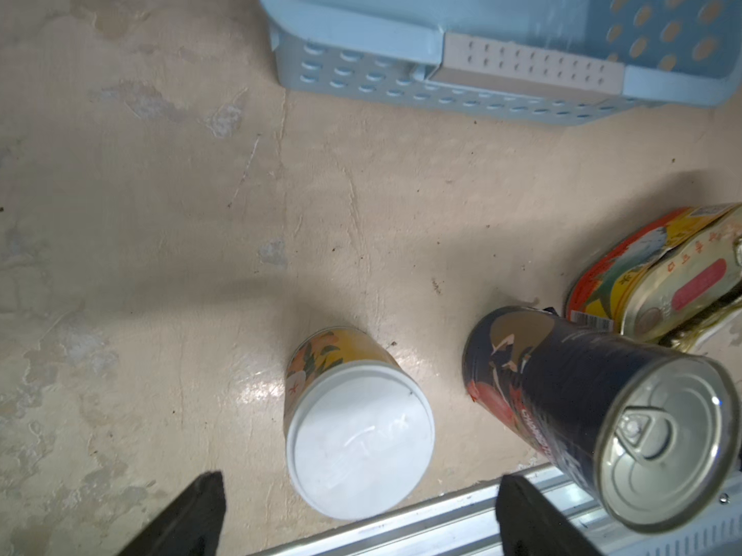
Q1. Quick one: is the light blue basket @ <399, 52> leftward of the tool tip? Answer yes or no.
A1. No.

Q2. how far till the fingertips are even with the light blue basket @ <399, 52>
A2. Roughly 78 millimeters ahead of the tips.

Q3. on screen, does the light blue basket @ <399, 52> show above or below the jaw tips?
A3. In the image, the light blue basket @ <399, 52> is above the jaw tips.

